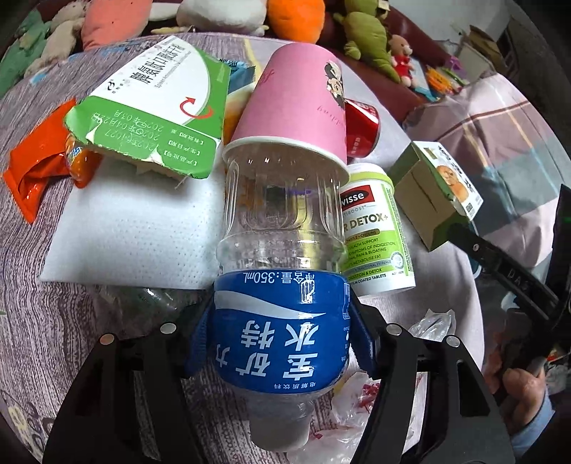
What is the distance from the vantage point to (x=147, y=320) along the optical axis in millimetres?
98

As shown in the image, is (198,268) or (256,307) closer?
(256,307)

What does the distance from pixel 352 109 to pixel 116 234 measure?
189 mm

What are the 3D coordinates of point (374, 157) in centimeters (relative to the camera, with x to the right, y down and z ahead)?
(11.2, -8.9, 23.2)

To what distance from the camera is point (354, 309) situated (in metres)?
0.09

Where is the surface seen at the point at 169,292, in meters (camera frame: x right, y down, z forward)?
(-0.062, 0.034, 0.109)

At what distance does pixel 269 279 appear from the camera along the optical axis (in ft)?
0.25

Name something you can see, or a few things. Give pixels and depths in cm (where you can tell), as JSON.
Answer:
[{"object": "red can", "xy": [360, 129], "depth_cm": 16.6}, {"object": "clear water bottle", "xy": [282, 232]}, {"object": "green supplement bottle", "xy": [375, 236], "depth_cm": 12.0}, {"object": "torn green carton", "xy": [157, 107]}, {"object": "white napkin", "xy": [136, 236], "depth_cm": 8.4}, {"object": "orange wrapper", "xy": [32, 171]}]

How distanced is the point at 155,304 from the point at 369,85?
822 mm

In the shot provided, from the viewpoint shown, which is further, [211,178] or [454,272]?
[454,272]

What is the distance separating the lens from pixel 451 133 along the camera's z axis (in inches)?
16.01

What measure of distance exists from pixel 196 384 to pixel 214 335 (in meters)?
0.05

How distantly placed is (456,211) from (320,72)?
0.15 m

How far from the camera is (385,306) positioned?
15.0cm

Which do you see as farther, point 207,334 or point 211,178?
point 211,178

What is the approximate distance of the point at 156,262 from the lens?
0.09 m

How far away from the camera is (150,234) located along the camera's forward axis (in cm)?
8.8

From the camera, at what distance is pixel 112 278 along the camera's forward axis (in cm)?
7.8
